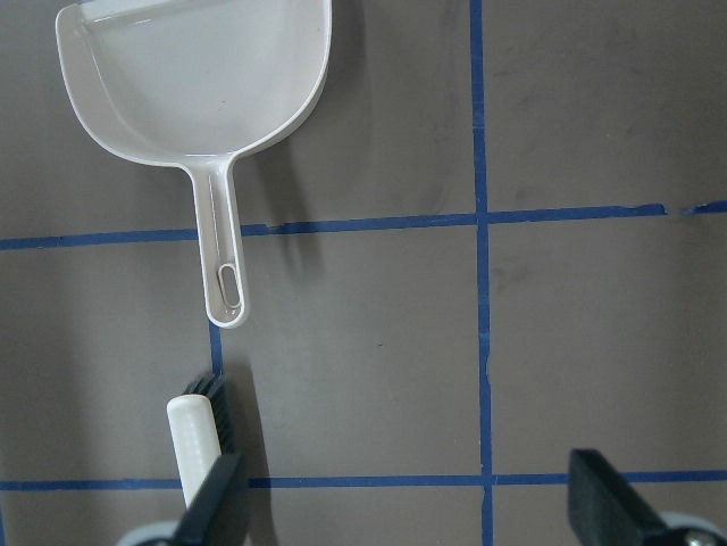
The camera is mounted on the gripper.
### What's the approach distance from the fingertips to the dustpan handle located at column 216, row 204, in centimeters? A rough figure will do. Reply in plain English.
Looks like 24 cm.

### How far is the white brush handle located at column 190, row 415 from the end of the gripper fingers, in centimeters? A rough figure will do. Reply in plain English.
approx 32 cm

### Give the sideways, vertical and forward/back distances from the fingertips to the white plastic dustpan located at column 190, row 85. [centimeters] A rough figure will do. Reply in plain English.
Go 17 cm to the left, 19 cm up and 32 cm forward.

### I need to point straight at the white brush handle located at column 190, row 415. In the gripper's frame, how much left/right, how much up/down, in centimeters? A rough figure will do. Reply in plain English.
Aligning the claw with the white brush handle located at column 190, row 415 in the gripper's own frame takes 16 cm to the left and 9 cm down.

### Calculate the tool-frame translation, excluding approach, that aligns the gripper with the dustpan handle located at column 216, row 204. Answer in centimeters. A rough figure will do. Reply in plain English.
Aligning the claw with the dustpan handle located at column 216, row 204 in gripper coordinates takes 13 cm to the left and 9 cm up.

